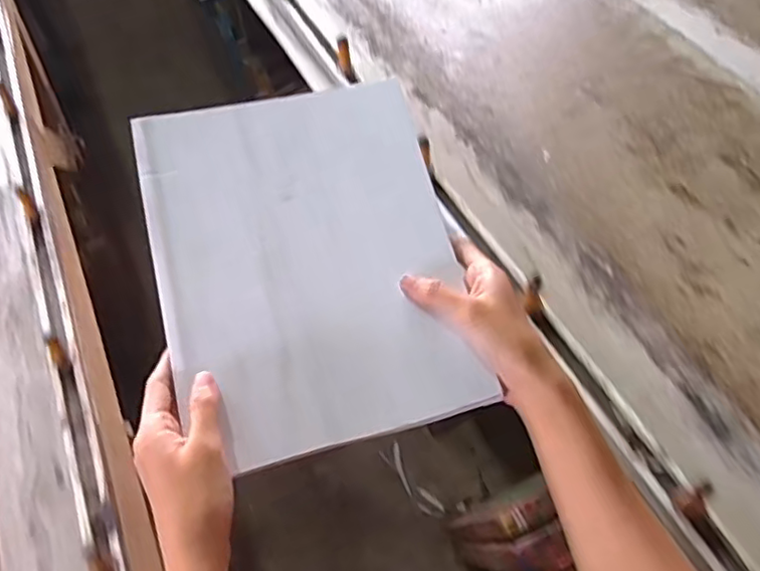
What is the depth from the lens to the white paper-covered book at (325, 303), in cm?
43.7
